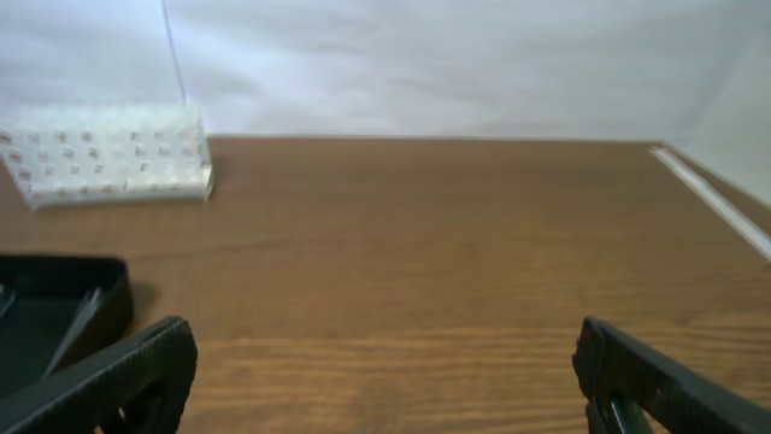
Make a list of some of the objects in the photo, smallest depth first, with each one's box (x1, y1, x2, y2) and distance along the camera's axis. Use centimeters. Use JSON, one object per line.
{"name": "black plastic tray", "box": [0, 256, 133, 399], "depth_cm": 29.9}
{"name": "white perforated plastic rack", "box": [0, 105, 213, 209], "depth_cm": 38.8}

